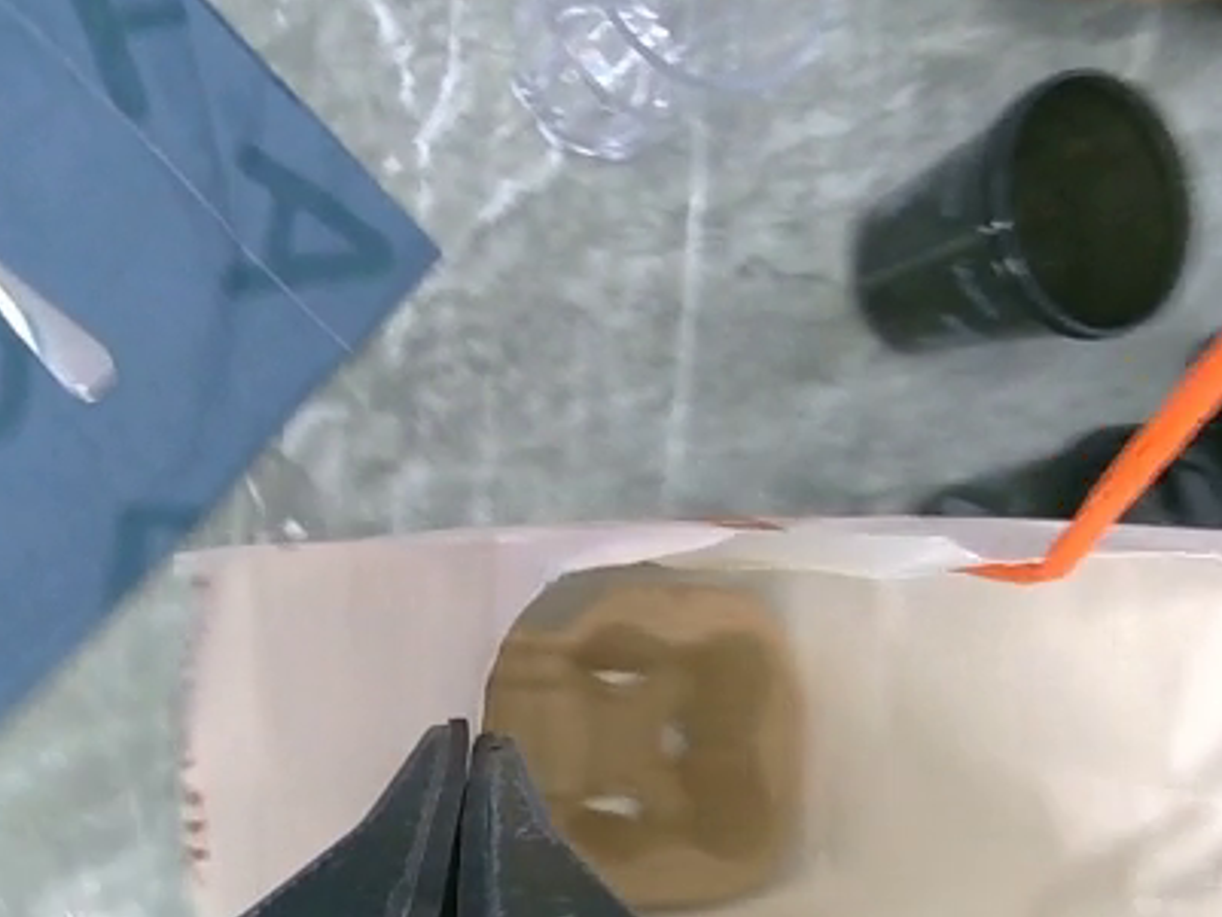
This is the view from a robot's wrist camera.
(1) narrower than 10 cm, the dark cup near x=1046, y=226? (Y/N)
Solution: Y
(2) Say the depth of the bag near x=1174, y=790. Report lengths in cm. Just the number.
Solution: 29.8
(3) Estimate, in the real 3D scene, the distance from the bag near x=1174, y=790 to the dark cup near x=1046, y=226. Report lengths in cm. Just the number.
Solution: 23.9
